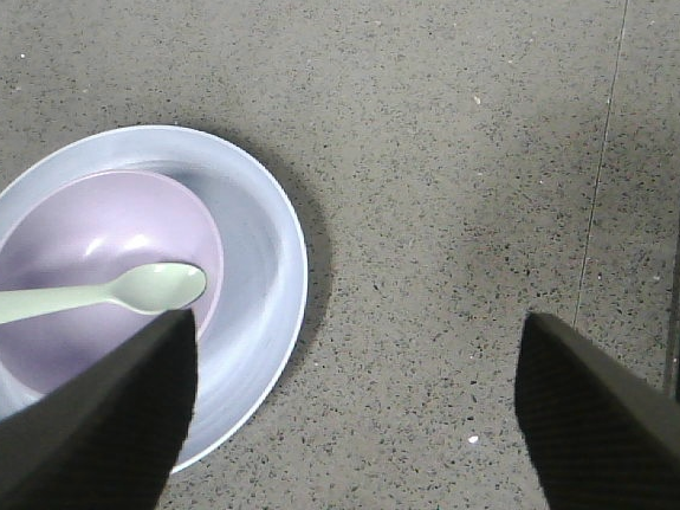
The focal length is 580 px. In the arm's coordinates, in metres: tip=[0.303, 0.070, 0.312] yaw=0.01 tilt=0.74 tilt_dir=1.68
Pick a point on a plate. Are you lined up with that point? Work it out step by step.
Plate: at (247, 341)
Spot straight below the gripper: (389, 404)
Error right in the image: about -0.087 m
Error up in the image: about 0.036 m
Image right, in the arm's axes = (cos(yaw), sin(yaw)) = (cos(0.01), sin(0.01)) = (1.000, 0.010)
Image up, in the arm's axes = (-sin(yaw), cos(yaw)) = (-0.010, 1.000)
Move = error right * image right + error up * image up = -0.087 * (1.000, 0.010) + 0.036 * (-0.010, 1.000) = (-0.087, 0.035) m
Target = tip + move = (0.303, 0.070) + (-0.087, 0.035) = (0.216, 0.105) m
Length of the move = sqrt((-0.087)^2 + 0.035^2) = 0.094 m
Lined up (within 0.02 m)? 0.094 >= 0.02, so no
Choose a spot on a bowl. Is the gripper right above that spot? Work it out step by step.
Bowl: at (108, 223)
Spot straight below the gripper: (389, 404)
Error right in the image: about -0.181 m
Error up in the image: about 0.109 m
Image right, in the arm's axes = (cos(yaw), sin(yaw)) = (cos(0.01), sin(0.01)) = (1.000, 0.010)
Image up, in the arm's axes = (-sin(yaw), cos(yaw)) = (-0.010, 1.000)
Move = error right * image right + error up * image up = -0.181 * (1.000, 0.010) + 0.109 * (-0.010, 1.000) = (-0.182, 0.107) m
Target = tip + move = (0.303, 0.070) + (-0.182, 0.107) = (0.121, 0.177) m
Length of the move = sqrt((-0.182)^2 + 0.107^2) = 0.211 m
Lined up (within 0.02 m)? 0.211 >= 0.02, so no
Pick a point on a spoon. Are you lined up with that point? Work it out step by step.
Spoon: at (153, 288)
Spot straight below the gripper: (389, 404)
Error right in the image: about -0.145 m
Error up in the image: about 0.065 m
Image right, in the arm's axes = (cos(yaw), sin(yaw)) = (cos(0.01), sin(0.01)) = (1.000, 0.010)
Image up, in the arm's axes = (-sin(yaw), cos(yaw)) = (-0.010, 1.000)
Move = error right * image right + error up * image up = -0.145 * (1.000, 0.010) + 0.065 * (-0.010, 1.000) = (-0.146, 0.064) m
Target = tip + move = (0.303, 0.070) + (-0.146, 0.064) = (0.157, 0.134) m
Length of the move = sqrt((-0.146)^2 + 0.064^2) = 0.159 m
Lined up (within 0.02 m)? 0.159 >= 0.02, so no
